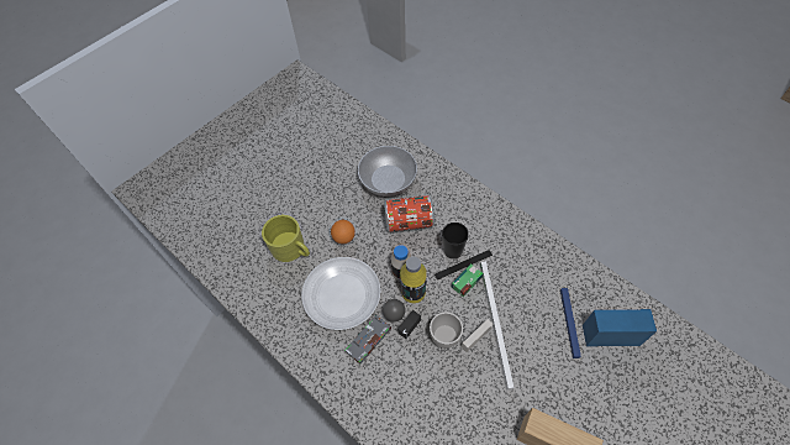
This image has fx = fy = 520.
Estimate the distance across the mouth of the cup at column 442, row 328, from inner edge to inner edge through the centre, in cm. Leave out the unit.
6.1

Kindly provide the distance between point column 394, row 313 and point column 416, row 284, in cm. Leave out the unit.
8.0

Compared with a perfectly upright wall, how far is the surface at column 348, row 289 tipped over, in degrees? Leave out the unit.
90

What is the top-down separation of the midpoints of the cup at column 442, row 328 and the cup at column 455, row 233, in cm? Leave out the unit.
20.8

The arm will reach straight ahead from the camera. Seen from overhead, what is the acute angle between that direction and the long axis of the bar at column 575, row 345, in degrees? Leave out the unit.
3

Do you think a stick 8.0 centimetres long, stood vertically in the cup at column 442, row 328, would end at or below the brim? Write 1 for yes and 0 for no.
0

